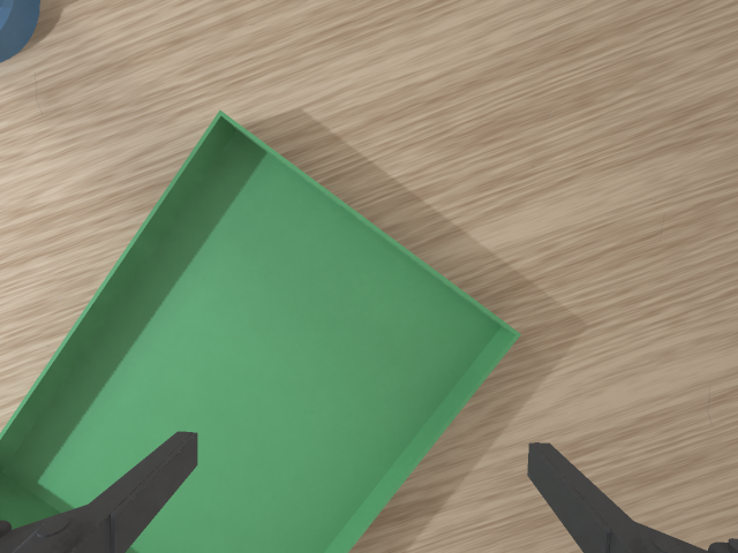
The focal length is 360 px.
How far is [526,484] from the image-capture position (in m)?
0.268

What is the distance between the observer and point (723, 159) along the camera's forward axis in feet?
0.813

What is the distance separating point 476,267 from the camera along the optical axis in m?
0.256

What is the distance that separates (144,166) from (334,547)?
30.9 centimetres

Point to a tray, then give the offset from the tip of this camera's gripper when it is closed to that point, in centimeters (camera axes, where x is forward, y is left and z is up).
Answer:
(251, 364), offset (14.8, 8.4, -0.8)

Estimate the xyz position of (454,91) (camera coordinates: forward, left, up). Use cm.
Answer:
(24.7, -6.0, 12.9)

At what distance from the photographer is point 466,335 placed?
25.7cm

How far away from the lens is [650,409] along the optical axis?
262 mm

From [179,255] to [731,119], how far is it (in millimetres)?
398

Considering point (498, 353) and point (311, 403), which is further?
point (311, 403)

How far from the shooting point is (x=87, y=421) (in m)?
0.266

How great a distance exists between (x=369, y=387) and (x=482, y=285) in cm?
11.1

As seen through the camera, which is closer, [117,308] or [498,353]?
[498,353]

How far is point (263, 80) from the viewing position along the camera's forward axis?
249 mm

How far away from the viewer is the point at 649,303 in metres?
0.256

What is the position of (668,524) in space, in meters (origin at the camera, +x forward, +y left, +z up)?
(0.268, -0.226, -0.187)

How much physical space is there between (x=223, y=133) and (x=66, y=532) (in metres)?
0.226
